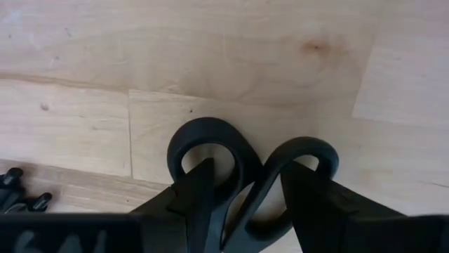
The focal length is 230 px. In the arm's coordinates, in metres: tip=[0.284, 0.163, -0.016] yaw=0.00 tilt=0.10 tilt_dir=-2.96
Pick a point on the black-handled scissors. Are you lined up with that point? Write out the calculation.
Black-handled scissors: at (250, 235)
Spot straight below the gripper: (247, 165)
Gap right in the picture ~ 0.002 m
Gap up in the picture ~ -0.029 m
Picture right, in the arm's axes = (cos(yaw), sin(yaw)) = (cos(0.00), sin(0.00)) = (1.000, 0.000)
Picture up, in the arm's axes = (-sin(yaw), cos(yaw)) = (0.000, 1.000)
Move = gap right * picture right + gap up * picture up = 0.002 * (1.000, 0.000) + (-0.029) * (0.000, 1.000) = (0.002, -0.029) m
New position = tip + move = (0.284, 0.163) + (0.002, -0.029) = (0.286, 0.134) m
Distance to move = sqrt(0.002**2 + (-0.029)**2) = 0.029 m
Lined up (within 0.02 m)? 0.029 >= 0.02, so no
